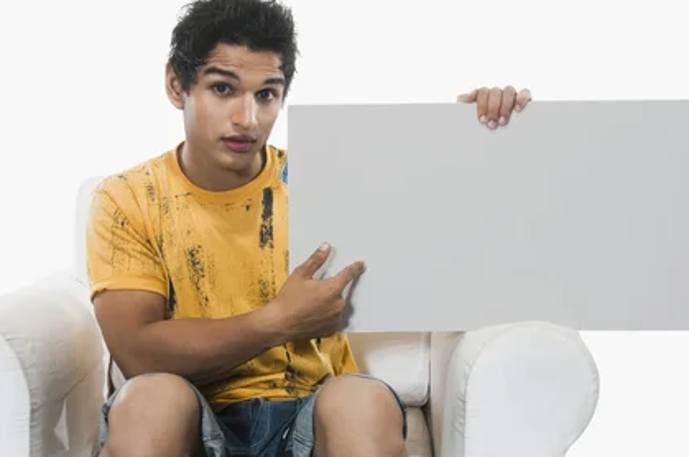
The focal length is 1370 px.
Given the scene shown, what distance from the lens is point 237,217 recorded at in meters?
2.40

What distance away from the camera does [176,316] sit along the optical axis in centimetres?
237

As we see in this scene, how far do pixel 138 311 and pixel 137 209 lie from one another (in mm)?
196

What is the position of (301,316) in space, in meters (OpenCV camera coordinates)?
(-0.07, 0.14, 2.20)

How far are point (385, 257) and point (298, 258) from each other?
145 mm

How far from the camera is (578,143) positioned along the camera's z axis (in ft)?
7.43

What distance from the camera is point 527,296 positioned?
7.46ft

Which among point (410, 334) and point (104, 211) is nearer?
point (104, 211)

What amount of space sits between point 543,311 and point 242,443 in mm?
554

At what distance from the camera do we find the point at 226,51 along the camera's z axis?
7.63 ft

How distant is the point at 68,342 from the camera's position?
2499 mm

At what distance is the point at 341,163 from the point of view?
226cm

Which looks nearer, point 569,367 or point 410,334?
point 569,367

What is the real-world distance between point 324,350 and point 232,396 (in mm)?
208

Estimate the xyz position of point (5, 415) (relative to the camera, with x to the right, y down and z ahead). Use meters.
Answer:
(-0.55, 0.31, 2.25)

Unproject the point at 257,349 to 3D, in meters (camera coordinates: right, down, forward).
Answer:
(-0.14, 0.20, 2.22)

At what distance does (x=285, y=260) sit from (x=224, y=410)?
284mm

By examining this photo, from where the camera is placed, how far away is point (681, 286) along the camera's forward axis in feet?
7.44

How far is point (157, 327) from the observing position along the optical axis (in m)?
2.25

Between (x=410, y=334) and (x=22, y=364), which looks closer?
(x=22, y=364)

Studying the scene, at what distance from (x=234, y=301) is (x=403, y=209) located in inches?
13.7
